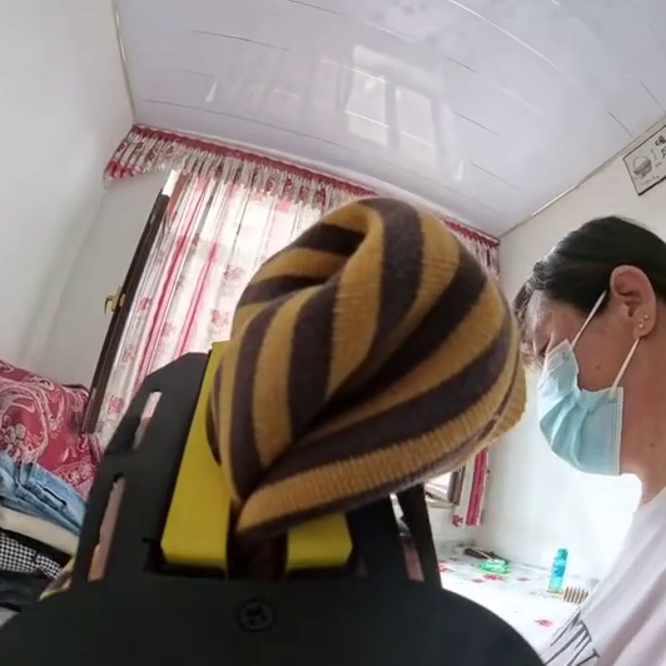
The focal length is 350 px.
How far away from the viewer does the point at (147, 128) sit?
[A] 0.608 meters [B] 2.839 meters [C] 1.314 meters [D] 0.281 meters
B
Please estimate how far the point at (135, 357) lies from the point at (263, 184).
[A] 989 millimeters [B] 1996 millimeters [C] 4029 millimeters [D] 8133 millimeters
B
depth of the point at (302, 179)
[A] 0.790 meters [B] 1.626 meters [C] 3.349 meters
C
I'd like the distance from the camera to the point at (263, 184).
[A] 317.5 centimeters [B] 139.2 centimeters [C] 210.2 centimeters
A
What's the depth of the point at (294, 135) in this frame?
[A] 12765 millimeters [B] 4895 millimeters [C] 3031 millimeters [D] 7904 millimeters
C
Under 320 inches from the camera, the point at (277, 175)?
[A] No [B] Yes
B
